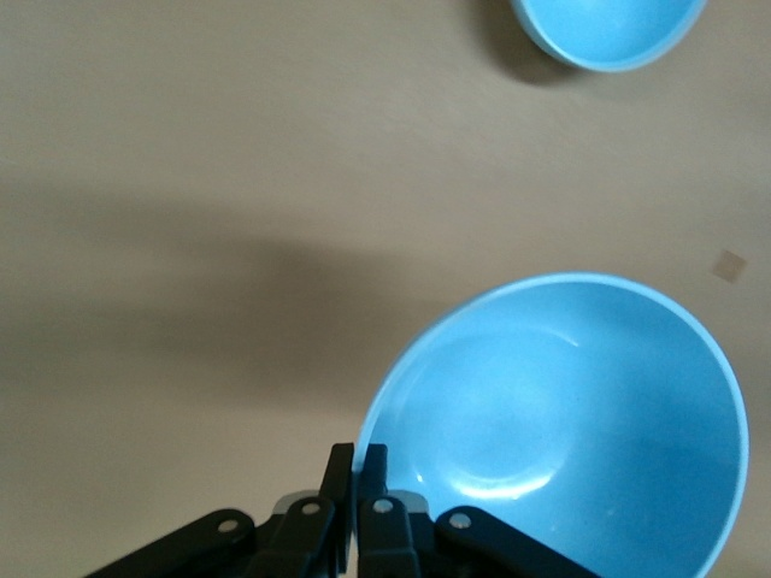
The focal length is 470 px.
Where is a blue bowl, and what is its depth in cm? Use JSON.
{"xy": [569, 406], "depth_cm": 17.7}
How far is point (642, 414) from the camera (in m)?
0.17
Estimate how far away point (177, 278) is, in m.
0.36
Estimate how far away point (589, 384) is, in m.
0.17
